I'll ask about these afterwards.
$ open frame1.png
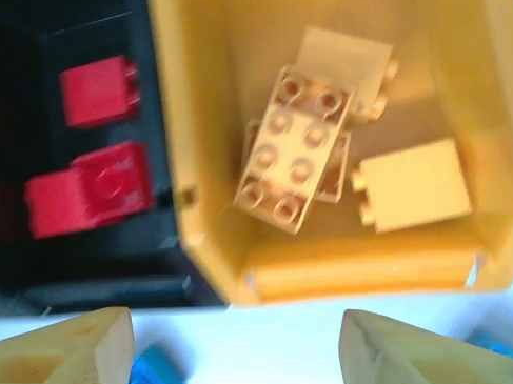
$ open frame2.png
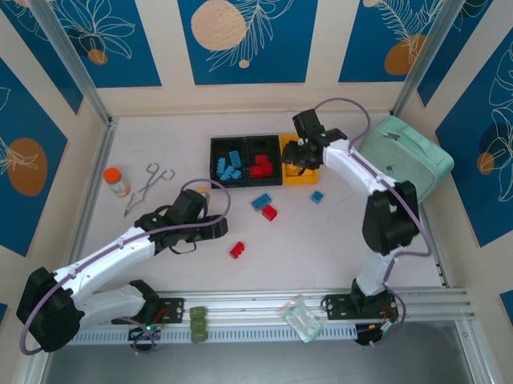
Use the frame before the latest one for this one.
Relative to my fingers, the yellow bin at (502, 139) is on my right.
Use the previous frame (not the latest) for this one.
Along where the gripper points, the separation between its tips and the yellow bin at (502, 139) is six centimetres.
